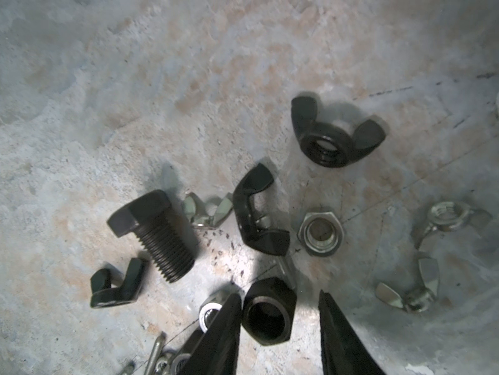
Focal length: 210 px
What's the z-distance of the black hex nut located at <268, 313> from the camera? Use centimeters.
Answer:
10.0 centimeters.
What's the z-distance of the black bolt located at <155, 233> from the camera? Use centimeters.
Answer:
9.9 centimeters.
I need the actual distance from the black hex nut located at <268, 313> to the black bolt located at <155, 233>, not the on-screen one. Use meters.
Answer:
0.064 meters.
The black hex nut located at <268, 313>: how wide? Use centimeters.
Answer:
2.2 centimeters.
